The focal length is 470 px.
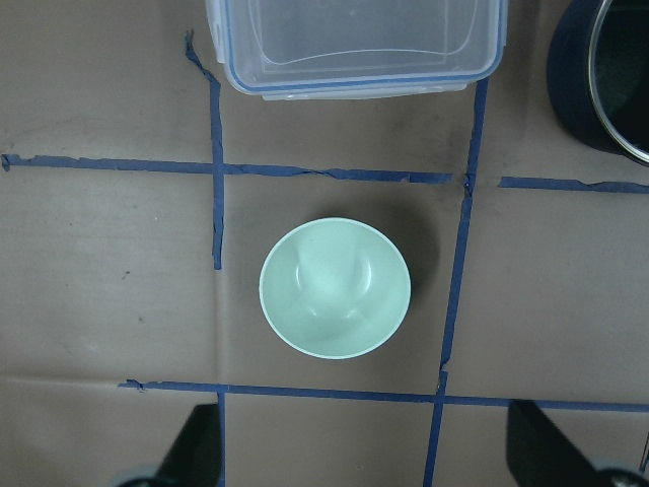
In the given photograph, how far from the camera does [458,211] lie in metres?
0.448

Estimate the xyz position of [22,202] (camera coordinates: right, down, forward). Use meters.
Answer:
(-0.301, -0.037, 0.456)

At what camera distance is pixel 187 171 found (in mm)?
444

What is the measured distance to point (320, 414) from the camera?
1.694ft

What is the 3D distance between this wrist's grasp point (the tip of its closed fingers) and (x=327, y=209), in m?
0.306

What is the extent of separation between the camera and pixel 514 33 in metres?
0.403

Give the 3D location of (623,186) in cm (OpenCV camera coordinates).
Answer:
(27.4, -5.1, 43.8)

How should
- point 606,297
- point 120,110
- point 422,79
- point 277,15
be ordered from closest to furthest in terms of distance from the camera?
point 422,79 → point 277,15 → point 120,110 → point 606,297

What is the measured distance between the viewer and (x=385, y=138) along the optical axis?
431 mm

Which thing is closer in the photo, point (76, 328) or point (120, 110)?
point (120, 110)

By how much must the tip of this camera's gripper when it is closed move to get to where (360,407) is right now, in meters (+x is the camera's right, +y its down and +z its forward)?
(0.022, 0.123, 0.353)

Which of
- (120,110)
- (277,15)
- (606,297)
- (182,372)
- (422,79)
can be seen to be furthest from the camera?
(182,372)

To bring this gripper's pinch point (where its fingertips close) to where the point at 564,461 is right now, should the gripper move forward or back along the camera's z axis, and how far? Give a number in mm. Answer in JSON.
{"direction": "back", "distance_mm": 48}

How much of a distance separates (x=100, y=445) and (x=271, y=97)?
0.446 meters

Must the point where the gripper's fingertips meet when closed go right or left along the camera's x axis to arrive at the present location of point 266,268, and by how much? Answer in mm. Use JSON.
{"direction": "left", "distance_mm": 68}

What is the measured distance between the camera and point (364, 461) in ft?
1.747

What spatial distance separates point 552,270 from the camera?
46.2 cm

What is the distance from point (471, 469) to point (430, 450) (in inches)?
2.11

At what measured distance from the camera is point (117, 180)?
1.469ft

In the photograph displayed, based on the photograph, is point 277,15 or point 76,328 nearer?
point 277,15

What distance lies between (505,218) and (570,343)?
0.509 feet

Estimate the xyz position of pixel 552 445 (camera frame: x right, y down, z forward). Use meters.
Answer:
(0.056, 0.052, 0.118)

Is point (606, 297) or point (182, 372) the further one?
point (182, 372)

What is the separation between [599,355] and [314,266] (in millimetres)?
312

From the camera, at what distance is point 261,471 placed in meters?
0.540

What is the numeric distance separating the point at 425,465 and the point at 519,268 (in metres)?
0.251

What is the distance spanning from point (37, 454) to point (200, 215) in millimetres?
358
